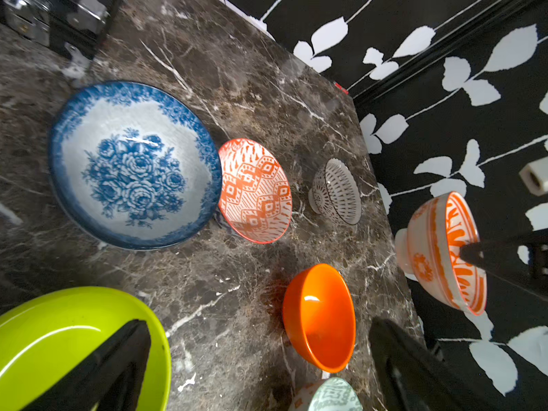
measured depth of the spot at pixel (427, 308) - 0.696 m
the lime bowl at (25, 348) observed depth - 0.138 m
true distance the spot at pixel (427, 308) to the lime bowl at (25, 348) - 0.836 m
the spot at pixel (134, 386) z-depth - 0.082 m
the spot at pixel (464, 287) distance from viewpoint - 0.271 m
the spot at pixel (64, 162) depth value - 0.139 m
